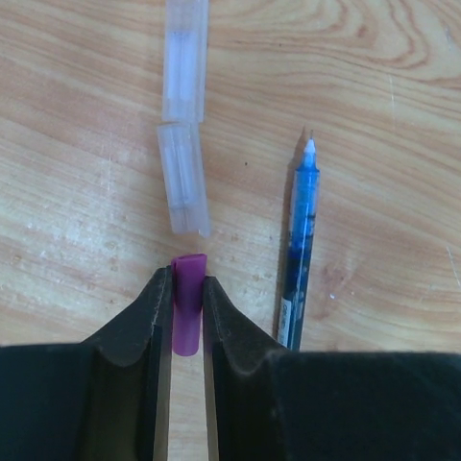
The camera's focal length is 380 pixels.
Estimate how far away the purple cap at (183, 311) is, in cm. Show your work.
Physical span ≈ 4.0 cm
Opposite edges: (180, 354), (189, 256)
Span in the image = √((189 − 180)² + (354 − 256)²) = 98 px
Depth = focal length × physical span ÷ span in the image = 380 × 4.0 ÷ 98 = 15.5 cm
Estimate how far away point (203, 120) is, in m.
0.141
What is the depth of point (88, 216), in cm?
14.7
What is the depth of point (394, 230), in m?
0.154
